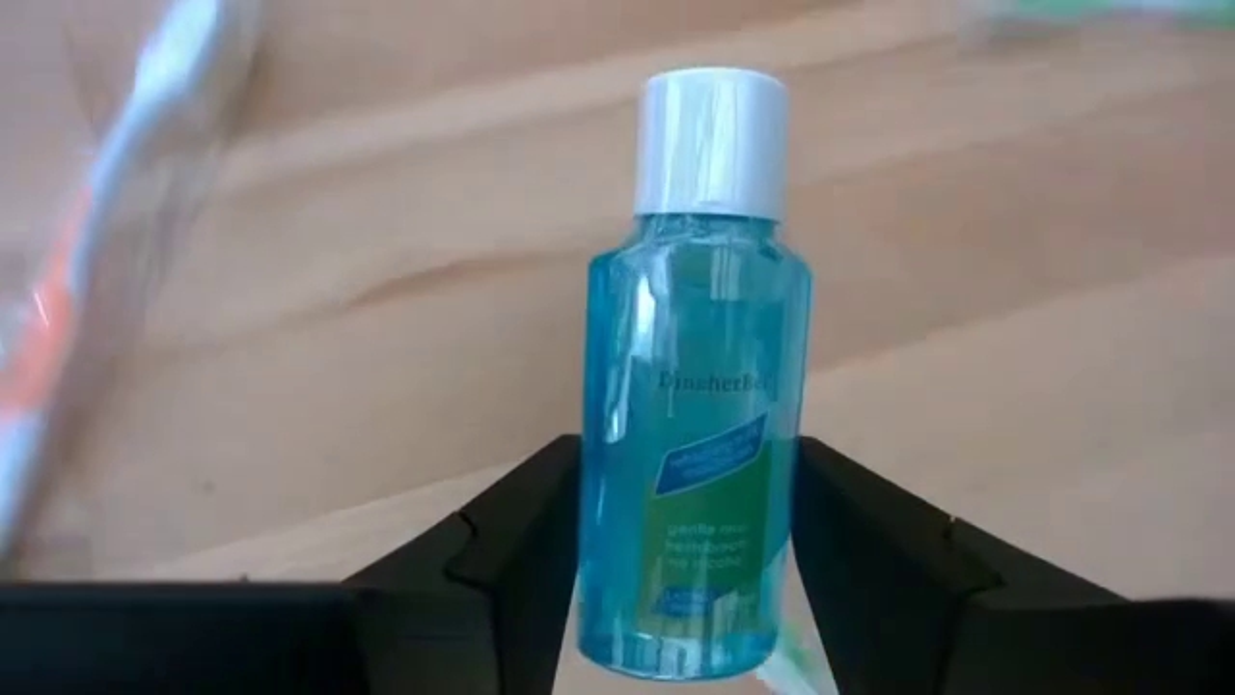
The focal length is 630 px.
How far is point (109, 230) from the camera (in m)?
0.146
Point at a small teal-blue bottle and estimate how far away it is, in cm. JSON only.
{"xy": [693, 435], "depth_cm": 9.1}
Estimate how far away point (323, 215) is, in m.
0.151
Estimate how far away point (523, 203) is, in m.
0.157
